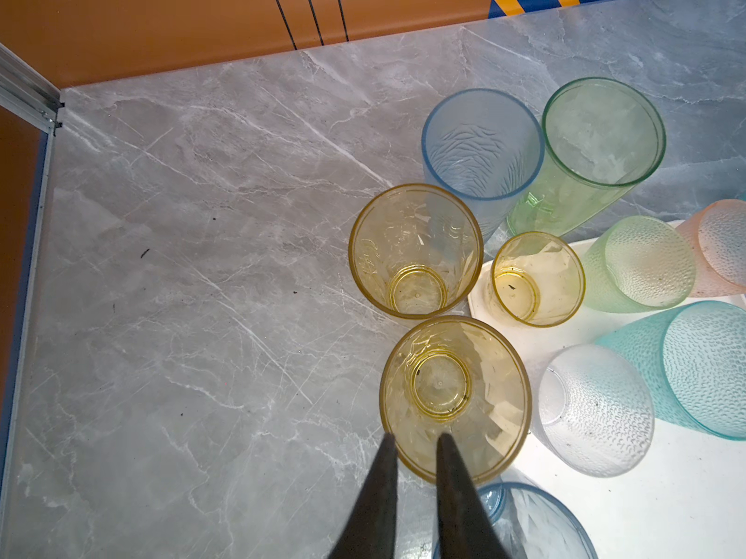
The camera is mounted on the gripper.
### Excluding the object nearer the right edge of the view, which one remains, the frosted teal tumbler at (704, 354) or the small yellow faceted tumbler at (536, 284)?
the small yellow faceted tumbler

### To push the tray at (714, 497) off the farther of the photo's left and right edges, which side of it do I poke, right or left?
right

### With view-space z negative in front of the camera, would the small yellow faceted tumbler at (536, 284) or the frosted teal tumbler at (704, 354) have a z of smaller magnitude? Answer the frosted teal tumbler at (704, 354) or the small yellow faceted tumbler at (536, 284).
the frosted teal tumbler

### From the camera's view, which side of the gripper is the green dimpled tumbler at (602, 123) on, left or right?
right

### Tearing strips off a print of this image starting at its top, which of the frosted teal tumbler at (704, 354) or the green dimpled tumbler at (602, 123) is torn away first?
the green dimpled tumbler

### Using only one horizontal arrow key, which one, left or right, walks a crosshair from the frosted teal tumbler at (704, 354) onto the small yellow faceted tumbler at (536, 284)?
left

